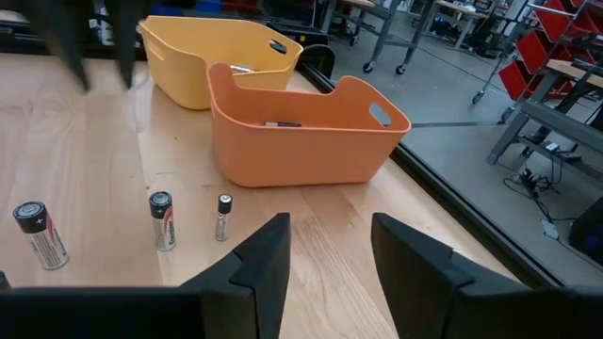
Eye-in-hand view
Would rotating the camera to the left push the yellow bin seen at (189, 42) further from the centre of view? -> no
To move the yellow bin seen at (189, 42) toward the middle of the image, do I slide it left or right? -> right
